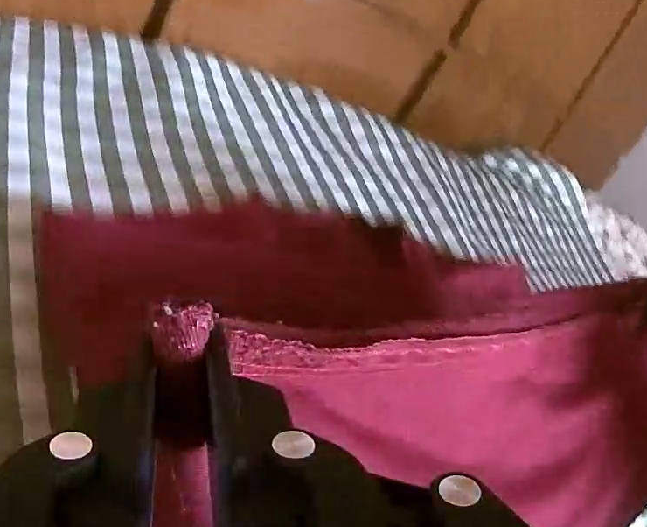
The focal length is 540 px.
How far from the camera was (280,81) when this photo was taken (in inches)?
23.74

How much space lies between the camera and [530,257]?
69.5cm

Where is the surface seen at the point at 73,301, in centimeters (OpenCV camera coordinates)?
(-12.9, 2.2, 25.9)

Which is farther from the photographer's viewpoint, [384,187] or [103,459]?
[384,187]

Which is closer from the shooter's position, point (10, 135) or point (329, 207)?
point (10, 135)

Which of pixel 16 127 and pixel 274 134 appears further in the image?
pixel 274 134

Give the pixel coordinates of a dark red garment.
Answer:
(469, 404)

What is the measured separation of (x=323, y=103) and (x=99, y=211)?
364 millimetres

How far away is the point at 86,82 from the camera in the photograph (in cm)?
40.3

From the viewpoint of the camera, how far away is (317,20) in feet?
1.90

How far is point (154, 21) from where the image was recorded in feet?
1.59

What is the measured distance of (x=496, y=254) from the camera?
2.089 ft

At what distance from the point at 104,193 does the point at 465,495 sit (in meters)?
0.32

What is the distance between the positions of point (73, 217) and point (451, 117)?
654mm

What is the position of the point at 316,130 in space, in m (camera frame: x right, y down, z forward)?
(-0.004, -0.142, 0.573)

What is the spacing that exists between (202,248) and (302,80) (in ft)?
1.21

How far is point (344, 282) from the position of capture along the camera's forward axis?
37.7cm

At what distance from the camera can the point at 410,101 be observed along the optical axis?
2.444 ft
